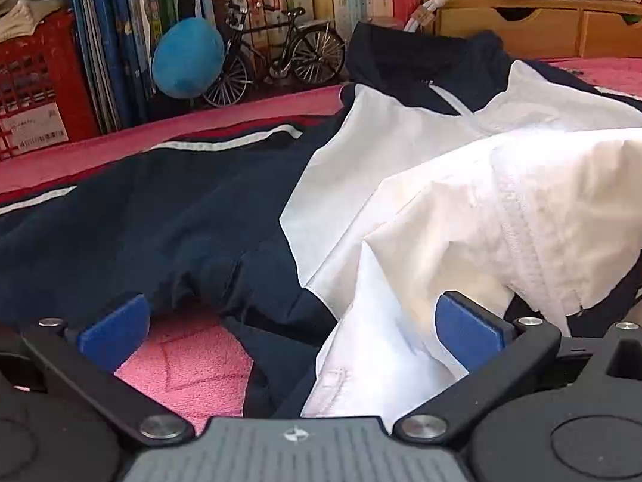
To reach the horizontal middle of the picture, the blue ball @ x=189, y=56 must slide right.
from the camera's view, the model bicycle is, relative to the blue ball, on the right.
